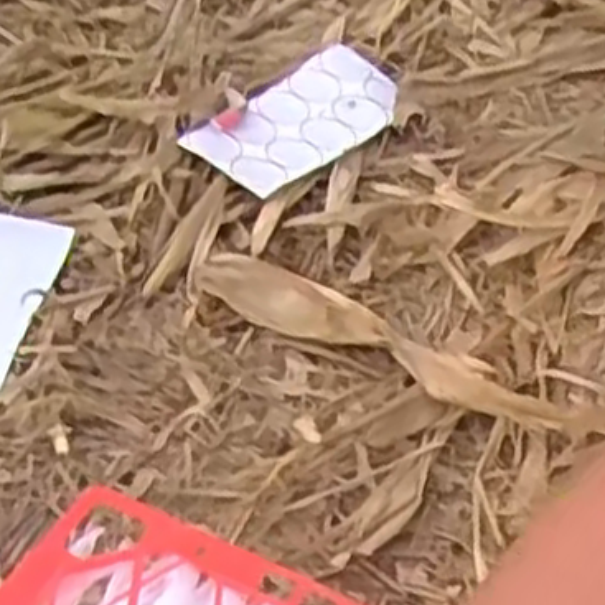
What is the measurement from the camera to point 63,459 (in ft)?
2.572

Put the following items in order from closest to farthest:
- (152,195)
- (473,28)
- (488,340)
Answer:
(488,340) → (152,195) → (473,28)

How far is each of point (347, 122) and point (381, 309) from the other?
182 mm

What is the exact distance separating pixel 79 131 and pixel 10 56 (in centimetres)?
12.6

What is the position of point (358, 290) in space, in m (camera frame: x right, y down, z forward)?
(0.043, -0.009, 0.908)

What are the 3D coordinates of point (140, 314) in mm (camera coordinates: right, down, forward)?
(-121, 9, 895)

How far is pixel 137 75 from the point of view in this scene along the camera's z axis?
3.442 feet

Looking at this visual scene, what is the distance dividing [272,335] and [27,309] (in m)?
0.181

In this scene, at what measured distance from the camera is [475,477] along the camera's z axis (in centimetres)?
80.4

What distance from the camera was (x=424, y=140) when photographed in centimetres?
99.9

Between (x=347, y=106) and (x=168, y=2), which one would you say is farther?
(x=168, y=2)

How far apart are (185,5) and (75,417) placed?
483mm

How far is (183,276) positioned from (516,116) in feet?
1.024

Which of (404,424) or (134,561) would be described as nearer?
(134,561)

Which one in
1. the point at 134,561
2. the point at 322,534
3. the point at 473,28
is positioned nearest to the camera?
the point at 134,561

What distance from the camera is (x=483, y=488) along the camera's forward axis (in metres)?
0.796

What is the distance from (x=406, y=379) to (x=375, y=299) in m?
0.081

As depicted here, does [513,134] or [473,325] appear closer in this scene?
[473,325]

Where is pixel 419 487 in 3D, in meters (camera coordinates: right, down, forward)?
(0.076, 0.120, 0.777)

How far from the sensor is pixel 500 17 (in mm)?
1085

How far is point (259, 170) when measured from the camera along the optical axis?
967mm

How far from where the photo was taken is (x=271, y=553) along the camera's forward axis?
0.745 m

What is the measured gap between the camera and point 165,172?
0.973 meters
